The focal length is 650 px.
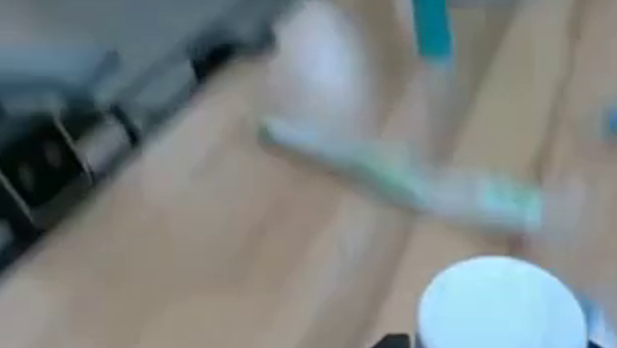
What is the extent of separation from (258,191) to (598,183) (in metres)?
0.163

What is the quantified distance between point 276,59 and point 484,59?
0.481 ft

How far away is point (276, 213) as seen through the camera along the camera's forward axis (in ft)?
1.018

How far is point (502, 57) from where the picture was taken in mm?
390

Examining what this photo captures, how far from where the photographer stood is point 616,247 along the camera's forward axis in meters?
0.233

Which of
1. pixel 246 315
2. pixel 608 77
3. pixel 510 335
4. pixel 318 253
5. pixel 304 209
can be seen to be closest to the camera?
pixel 510 335

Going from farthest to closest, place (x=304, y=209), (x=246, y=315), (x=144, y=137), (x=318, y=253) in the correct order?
(x=144, y=137) → (x=304, y=209) → (x=318, y=253) → (x=246, y=315)

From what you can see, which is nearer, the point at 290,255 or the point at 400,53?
the point at 290,255

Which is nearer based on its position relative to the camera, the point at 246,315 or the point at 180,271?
the point at 246,315

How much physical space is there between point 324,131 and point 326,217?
0.265ft

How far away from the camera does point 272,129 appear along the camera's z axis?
361 millimetres

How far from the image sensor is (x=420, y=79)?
0.390 meters

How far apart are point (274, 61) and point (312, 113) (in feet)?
0.292

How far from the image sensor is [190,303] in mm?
272

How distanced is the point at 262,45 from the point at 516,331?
0.412 meters

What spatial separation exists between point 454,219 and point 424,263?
29mm

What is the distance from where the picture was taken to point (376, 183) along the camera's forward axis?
30.6 centimetres

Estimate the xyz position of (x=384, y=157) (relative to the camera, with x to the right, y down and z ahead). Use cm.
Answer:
(3.8, -0.8, 32.2)

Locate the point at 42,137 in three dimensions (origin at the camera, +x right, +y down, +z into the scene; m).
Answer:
(-0.127, -0.016, 0.343)

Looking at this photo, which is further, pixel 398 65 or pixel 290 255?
pixel 398 65

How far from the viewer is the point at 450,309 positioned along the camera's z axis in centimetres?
8.7

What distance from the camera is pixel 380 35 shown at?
462 millimetres

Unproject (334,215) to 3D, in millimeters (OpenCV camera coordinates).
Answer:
(13, 19, 297)
